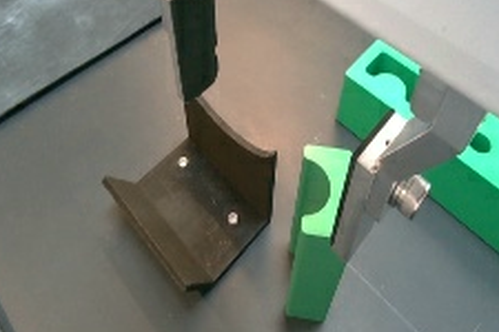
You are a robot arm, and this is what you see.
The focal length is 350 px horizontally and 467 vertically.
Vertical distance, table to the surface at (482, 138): 0.05 m.
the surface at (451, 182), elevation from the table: 0.03 m.
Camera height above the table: 0.28 m.
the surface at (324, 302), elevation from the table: 0.03 m.
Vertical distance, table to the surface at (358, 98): 0.04 m.
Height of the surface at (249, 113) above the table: 0.00 m.
